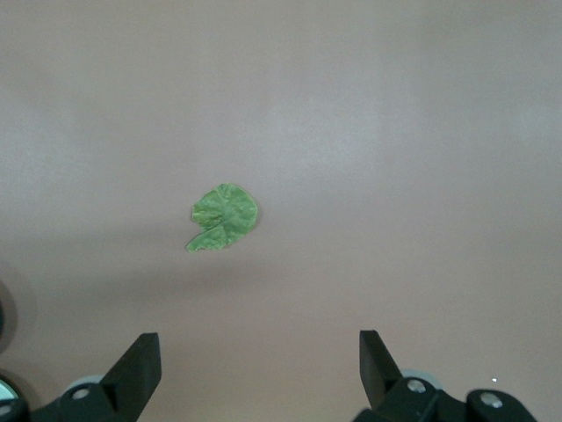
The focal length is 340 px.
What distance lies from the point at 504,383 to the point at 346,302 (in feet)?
1.245

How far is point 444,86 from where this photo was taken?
24.33 inches

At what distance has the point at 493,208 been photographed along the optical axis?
2.127 feet

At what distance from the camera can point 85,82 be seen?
587mm

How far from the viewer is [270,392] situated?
0.668m

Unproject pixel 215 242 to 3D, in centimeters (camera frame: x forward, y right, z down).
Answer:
(62.8, -12.5, 5.5)

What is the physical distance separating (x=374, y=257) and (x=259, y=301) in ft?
0.768

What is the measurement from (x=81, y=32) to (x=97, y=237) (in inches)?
14.04

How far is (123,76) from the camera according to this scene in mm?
589

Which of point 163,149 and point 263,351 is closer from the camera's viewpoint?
point 163,149

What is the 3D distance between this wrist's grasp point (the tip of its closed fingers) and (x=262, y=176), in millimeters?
474

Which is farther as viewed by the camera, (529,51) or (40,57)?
(529,51)

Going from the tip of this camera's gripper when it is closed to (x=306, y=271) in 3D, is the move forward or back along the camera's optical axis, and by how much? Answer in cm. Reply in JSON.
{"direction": "forward", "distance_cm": 48.0}

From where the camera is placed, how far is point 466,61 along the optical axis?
0.615m

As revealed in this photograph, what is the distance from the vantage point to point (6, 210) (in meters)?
0.603

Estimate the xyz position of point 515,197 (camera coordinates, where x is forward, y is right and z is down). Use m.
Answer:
(0.648, 0.446, -0.029)

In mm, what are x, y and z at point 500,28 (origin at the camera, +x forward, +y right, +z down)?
(611, 396, -334)

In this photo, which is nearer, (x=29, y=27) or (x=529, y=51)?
(x=29, y=27)

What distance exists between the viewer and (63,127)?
0.593 metres

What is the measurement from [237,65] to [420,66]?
1.080ft

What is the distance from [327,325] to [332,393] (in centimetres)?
14.4

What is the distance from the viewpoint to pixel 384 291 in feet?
2.152

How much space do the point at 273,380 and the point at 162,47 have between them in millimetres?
651

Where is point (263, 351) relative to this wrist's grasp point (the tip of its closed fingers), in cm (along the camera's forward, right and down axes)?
(49.4, -2.6, 20.9)

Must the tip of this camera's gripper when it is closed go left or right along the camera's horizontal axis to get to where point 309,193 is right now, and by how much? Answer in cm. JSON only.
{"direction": "right", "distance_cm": 5.9}
